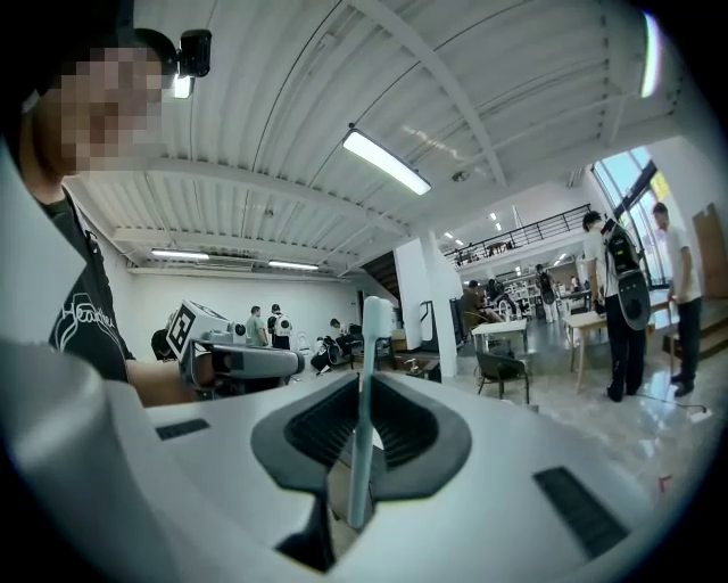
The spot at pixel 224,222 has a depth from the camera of 200.6cm.
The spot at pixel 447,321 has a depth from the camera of 238.7cm.
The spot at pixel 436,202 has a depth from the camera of 231.3cm.
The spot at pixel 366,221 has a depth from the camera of 238.5cm.
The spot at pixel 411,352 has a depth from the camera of 317.8cm.
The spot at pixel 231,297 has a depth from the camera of 324.6cm.
